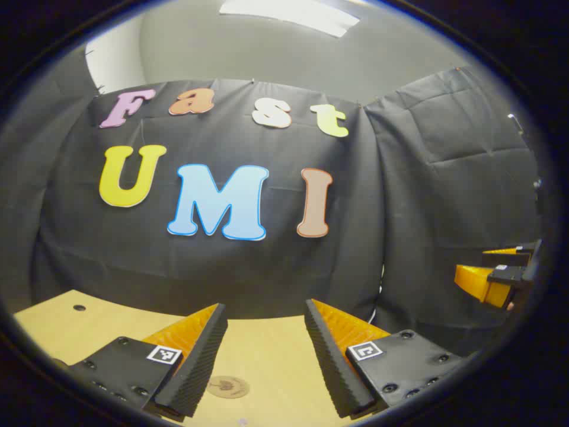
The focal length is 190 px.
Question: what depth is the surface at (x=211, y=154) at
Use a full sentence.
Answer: Measured from the camera, the surface at (x=211, y=154) is 79.4 cm away.

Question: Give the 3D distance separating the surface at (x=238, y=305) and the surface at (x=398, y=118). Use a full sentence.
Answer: From the surface at (x=238, y=305) to the surface at (x=398, y=118) it is 146.1 cm.

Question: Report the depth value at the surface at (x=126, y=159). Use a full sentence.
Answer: From the lens, the surface at (x=126, y=159) is about 66.3 cm away.

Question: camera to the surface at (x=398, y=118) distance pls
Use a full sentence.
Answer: The distance between the camera and the surface at (x=398, y=118) comes out to 88.6 cm.

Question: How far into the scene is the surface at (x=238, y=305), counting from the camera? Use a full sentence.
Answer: The surface at (x=238, y=305) lies at roughly 71.9 cm from the camera.

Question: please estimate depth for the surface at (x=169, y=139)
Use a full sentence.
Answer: The photo places the surface at (x=169, y=139) at a depth of 74.5 cm.

